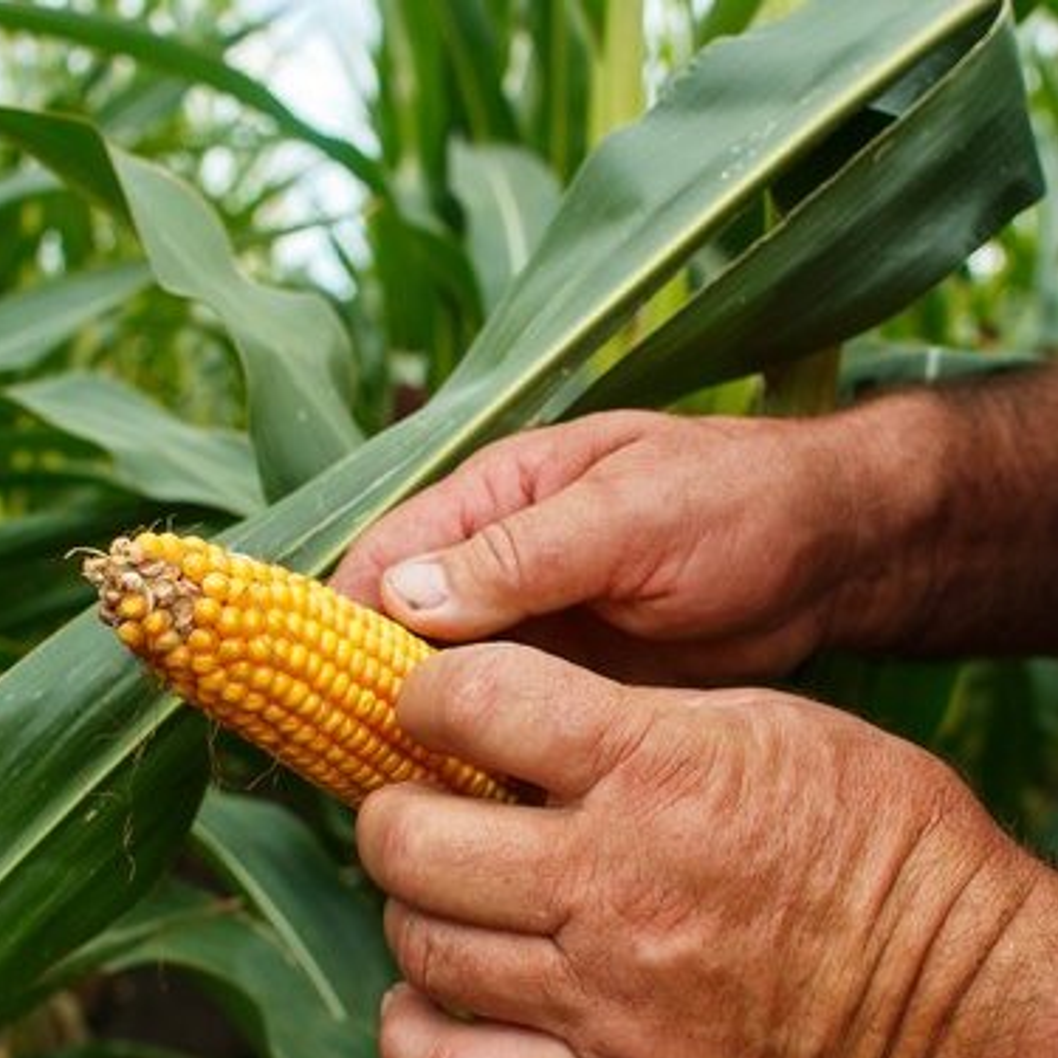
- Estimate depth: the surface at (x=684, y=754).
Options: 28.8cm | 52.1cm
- 52.1cm
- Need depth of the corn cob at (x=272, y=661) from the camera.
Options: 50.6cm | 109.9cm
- 50.6cm
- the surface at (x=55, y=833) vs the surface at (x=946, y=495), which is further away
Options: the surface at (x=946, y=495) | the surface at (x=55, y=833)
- the surface at (x=946, y=495)
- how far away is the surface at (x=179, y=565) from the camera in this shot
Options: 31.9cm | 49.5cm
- 49.5cm
